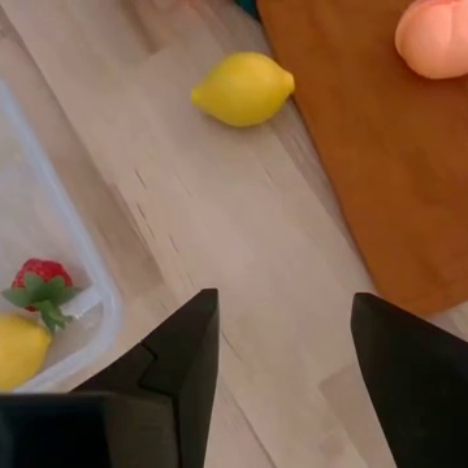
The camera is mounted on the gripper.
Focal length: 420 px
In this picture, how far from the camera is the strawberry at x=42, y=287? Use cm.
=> That's 23.9 centimetres.
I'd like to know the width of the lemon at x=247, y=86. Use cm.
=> Just about 4.7 centimetres.
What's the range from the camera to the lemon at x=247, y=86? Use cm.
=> 24.8 centimetres from the camera.
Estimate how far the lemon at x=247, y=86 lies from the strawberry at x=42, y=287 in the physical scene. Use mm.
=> About 166 millimetres.
